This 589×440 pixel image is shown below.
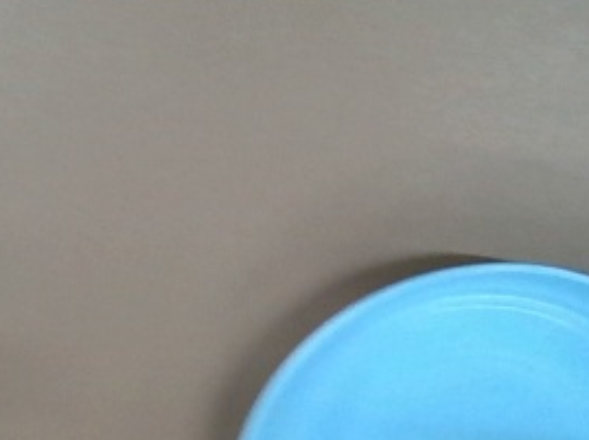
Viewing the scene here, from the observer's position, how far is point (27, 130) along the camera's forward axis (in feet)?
1.06

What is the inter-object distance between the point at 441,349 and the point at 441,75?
104 millimetres

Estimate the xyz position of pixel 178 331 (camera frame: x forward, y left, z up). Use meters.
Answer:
(0.340, 0.047, -0.045)

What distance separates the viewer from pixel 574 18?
0.33 meters

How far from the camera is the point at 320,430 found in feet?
1.12

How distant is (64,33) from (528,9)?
171 mm

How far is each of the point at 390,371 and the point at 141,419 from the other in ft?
0.34

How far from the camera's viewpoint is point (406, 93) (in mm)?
333

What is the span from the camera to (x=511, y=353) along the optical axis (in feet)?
1.12

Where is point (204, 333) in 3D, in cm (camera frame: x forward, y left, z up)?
(34.1, 3.7, -4.6)

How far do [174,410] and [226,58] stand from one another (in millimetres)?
142

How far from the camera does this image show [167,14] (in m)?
0.32

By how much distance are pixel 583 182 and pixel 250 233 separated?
12.8 centimetres

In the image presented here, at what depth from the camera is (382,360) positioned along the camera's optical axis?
0.34 m

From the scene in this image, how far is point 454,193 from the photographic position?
0.34 metres

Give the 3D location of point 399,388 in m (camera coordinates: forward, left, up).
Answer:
(0.343, -0.042, -0.068)

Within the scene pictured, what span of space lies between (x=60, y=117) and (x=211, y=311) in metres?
0.10

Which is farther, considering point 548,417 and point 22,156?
point 548,417

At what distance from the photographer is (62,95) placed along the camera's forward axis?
32.4cm
